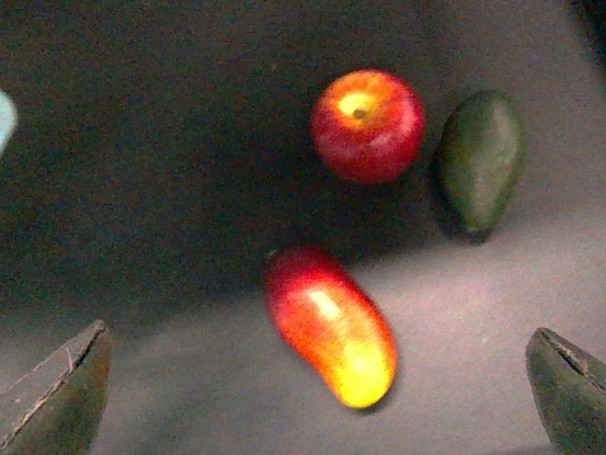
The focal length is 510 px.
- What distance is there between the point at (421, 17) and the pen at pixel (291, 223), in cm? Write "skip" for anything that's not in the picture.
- skip
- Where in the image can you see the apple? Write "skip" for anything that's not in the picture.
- (369, 127)
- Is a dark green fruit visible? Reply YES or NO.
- YES.
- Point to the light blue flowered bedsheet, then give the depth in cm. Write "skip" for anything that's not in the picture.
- skip
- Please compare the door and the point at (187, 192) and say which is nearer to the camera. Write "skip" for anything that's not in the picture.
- skip
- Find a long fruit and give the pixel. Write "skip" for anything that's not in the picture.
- (332, 324)
